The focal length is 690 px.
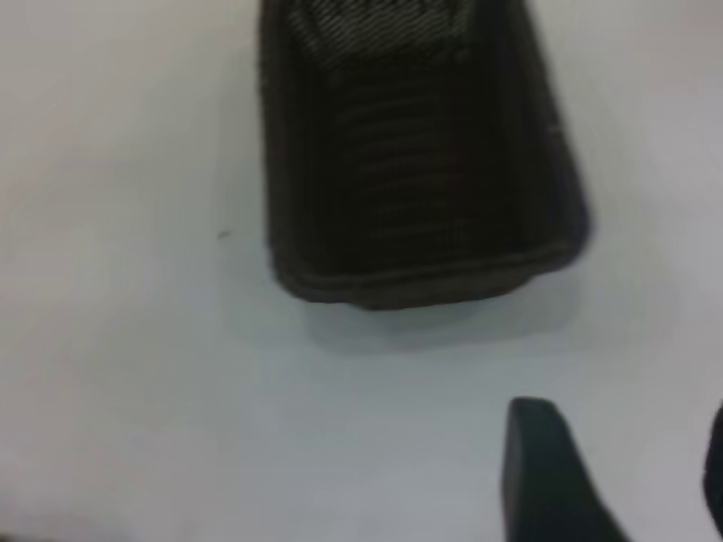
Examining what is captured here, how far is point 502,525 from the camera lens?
42.4 cm

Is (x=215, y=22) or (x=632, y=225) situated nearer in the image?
(x=632, y=225)

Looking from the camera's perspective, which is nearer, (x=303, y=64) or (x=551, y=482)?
(x=551, y=482)

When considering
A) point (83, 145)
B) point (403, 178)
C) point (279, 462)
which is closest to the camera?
point (279, 462)

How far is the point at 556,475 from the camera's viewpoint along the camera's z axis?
9.6cm

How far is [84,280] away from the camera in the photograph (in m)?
0.543

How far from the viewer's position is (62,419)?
493 millimetres

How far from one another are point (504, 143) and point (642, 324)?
0.534 feet

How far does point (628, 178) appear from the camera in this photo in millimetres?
527

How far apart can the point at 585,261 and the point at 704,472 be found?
159 mm

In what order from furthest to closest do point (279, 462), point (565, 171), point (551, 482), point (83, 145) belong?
1. point (83, 145)
2. point (279, 462)
3. point (565, 171)
4. point (551, 482)

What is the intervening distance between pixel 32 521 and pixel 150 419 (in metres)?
0.099

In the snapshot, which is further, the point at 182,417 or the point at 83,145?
the point at 83,145

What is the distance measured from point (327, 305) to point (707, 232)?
279mm

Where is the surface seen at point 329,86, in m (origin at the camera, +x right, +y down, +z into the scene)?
(-0.022, -0.158, 0.571)

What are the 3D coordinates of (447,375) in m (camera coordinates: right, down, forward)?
(0.063, 0.068, 0.472)

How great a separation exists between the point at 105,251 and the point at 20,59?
25.5 centimetres

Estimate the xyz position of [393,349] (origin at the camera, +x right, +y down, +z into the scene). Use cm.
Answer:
(2.7, 5.2, 48.5)

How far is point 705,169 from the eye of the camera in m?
0.523

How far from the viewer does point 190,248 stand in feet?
1.785

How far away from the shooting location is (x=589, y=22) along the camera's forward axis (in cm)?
60.7

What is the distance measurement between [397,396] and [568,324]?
12.9 centimetres

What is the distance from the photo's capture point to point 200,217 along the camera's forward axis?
55.7 cm
